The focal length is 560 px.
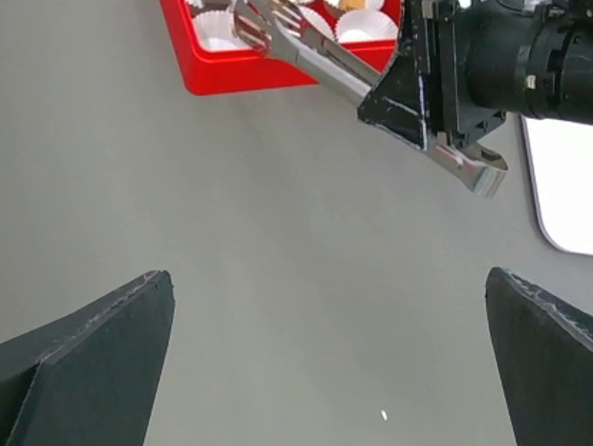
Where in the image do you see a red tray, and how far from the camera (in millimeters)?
(190, 66), 499 millimeters

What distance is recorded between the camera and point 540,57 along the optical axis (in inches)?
10.95

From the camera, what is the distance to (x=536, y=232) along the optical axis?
59.8cm

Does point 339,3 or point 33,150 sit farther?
point 339,3

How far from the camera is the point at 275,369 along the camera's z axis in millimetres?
461

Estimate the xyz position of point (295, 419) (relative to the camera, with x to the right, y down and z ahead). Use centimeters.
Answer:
(-0.1, 15.8, 45.2)

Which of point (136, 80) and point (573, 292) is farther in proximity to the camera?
point (573, 292)

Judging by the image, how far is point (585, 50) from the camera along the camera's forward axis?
26.2 cm

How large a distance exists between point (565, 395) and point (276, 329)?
38.7 cm

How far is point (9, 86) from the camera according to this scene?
47.5 cm

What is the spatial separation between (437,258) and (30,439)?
498 millimetres

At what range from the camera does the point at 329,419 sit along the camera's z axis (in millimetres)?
460

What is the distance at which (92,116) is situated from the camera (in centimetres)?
48.9

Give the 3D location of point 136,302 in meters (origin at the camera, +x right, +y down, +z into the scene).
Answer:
(-0.035, 0.017, 0.124)

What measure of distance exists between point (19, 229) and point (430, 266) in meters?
0.36

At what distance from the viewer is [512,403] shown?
12.6cm

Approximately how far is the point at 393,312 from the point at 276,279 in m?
0.11

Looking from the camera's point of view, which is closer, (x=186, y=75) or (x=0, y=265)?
(x=0, y=265)
